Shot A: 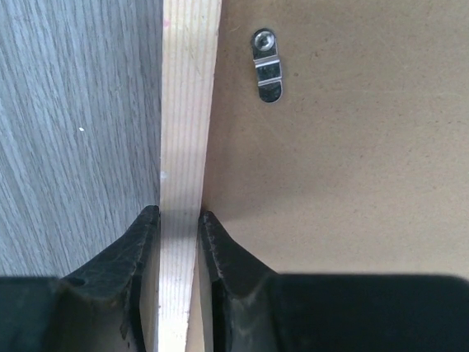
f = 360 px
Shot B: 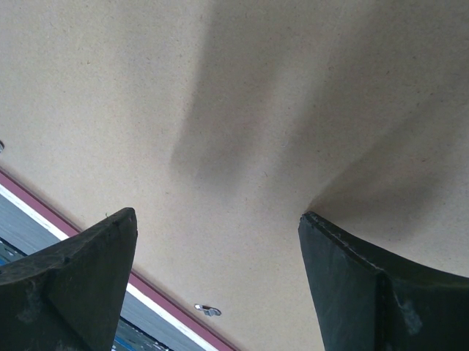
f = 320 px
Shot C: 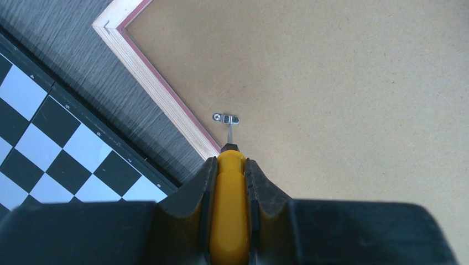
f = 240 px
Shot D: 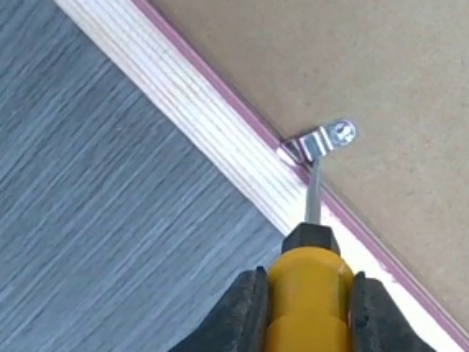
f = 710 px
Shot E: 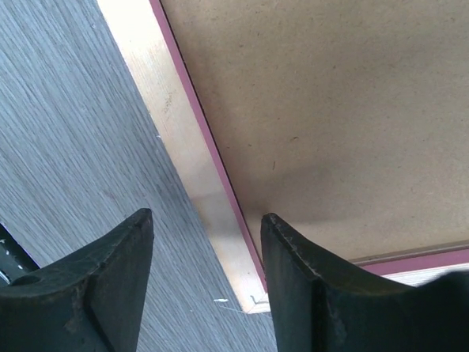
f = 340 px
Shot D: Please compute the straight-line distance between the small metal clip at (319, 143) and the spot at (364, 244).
approximately 1.3 in
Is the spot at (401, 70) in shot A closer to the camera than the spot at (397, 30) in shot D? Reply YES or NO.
YES
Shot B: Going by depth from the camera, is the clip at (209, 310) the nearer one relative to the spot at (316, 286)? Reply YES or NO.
NO
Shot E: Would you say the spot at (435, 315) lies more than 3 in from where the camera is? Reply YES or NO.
NO
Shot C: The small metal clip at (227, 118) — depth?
approximately 8.2 in
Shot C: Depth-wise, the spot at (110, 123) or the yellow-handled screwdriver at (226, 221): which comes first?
the yellow-handled screwdriver at (226, 221)
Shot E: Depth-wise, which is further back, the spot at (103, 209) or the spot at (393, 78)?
the spot at (103, 209)
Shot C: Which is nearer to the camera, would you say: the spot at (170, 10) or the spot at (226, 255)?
the spot at (226, 255)
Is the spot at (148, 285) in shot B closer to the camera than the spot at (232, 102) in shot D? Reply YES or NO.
NO
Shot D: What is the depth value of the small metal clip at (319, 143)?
approximately 8.1 in
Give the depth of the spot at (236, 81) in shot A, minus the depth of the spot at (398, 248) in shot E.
-1.6 in
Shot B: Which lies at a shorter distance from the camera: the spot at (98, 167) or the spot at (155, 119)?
the spot at (155, 119)
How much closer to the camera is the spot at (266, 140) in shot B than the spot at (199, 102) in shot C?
2.8 in
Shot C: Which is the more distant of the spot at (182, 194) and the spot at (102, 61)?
the spot at (102, 61)
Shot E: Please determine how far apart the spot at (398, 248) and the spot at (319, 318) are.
approximately 4.4 in
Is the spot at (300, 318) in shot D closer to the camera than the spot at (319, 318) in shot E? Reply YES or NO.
NO
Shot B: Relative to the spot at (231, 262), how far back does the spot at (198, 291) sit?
approximately 1.4 in
